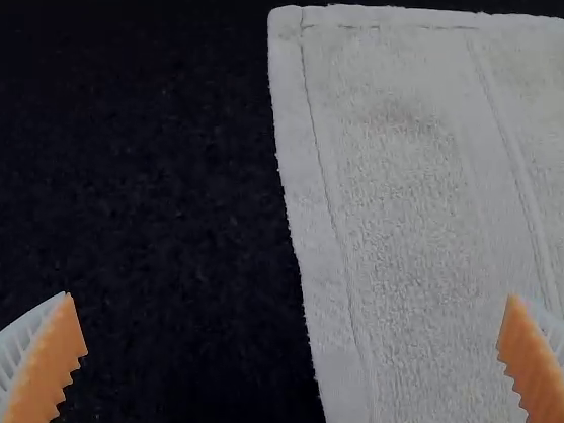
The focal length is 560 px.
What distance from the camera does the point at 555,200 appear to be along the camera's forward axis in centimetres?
18.5

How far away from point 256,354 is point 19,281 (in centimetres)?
8.6

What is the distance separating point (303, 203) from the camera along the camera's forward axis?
18.3cm

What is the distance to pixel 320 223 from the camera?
0.18 meters

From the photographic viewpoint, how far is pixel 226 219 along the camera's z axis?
0.18 metres

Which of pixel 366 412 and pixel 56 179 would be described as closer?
pixel 366 412

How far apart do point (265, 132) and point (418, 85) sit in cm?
6.0

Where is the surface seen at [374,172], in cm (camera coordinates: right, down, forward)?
(3.1, -1.3, 18.7)

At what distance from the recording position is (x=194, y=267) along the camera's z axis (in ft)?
0.57

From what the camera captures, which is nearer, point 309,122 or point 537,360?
point 537,360

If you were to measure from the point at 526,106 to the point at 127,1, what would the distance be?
0.556ft

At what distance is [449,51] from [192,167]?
0.360 feet

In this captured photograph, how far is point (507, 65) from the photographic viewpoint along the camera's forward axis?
20.4 centimetres

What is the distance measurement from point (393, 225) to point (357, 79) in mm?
57

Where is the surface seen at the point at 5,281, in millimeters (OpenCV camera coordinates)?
(-97, 24, 172)

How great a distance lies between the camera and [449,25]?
0.21 meters

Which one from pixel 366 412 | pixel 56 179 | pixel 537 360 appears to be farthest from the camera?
pixel 56 179

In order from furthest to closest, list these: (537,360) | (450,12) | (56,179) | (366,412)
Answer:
1. (450,12)
2. (56,179)
3. (366,412)
4. (537,360)

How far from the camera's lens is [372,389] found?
0.16 m

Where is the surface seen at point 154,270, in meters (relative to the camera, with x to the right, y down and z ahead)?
(-0.041, 0.019, 0.175)

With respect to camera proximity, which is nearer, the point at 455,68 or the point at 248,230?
the point at 248,230

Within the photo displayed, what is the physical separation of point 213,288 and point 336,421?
0.06 m

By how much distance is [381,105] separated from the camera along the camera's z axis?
0.20 metres
